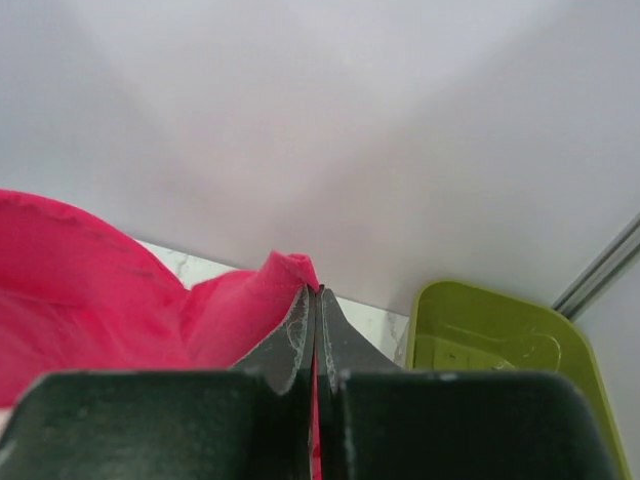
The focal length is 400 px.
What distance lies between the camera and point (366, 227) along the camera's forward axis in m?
0.659

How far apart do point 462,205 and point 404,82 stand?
20.1 cm

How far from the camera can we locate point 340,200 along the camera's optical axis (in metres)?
0.637

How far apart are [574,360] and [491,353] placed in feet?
0.457

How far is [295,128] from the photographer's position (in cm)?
57.2

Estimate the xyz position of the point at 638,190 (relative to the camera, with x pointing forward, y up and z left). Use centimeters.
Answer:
(50.6, 6.4, -40.7)

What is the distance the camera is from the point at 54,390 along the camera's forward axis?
0.110 feet

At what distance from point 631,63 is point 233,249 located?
646 millimetres

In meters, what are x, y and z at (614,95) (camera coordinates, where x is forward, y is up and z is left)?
(0.444, 0.162, -0.331)

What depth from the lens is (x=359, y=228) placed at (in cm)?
66.4

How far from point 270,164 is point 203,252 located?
0.915 feet

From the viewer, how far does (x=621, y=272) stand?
56.2 centimetres

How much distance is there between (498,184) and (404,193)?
130 millimetres

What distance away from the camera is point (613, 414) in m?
0.513

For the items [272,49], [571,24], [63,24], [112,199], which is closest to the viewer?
[571,24]

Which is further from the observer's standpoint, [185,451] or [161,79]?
[161,79]

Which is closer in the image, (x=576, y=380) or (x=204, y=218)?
(x=576, y=380)

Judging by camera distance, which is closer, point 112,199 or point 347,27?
point 347,27

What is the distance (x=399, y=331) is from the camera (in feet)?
2.478

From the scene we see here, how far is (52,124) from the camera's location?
678 mm

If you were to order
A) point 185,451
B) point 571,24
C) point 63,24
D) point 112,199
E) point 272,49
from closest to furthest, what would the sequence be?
point 185,451 → point 571,24 → point 272,49 → point 63,24 → point 112,199

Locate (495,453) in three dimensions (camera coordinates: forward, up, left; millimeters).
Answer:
(30, -16, -13)

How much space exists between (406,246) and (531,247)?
188 mm
